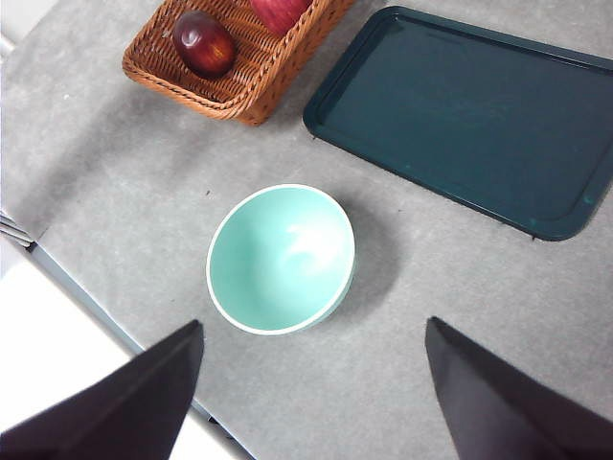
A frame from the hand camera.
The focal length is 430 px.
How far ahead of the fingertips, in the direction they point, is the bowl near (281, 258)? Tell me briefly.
About 24.5 centimetres, forward only.
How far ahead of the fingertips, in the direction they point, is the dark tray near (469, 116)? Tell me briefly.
About 28.2 centimetres, forward only.
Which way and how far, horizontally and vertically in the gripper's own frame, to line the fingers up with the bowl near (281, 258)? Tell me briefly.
Go 3.0 centimetres to the left and 9.2 centimetres down.
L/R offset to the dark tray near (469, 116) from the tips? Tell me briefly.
Around 13.5 centimetres to the right.
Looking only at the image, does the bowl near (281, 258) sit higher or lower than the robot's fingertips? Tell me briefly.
In the image, the bowl near (281, 258) appears higher than the robot's fingertips.
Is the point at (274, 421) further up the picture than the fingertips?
No.
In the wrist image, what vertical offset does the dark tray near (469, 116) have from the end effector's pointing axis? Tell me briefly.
Offset is 2.7 centimetres up.
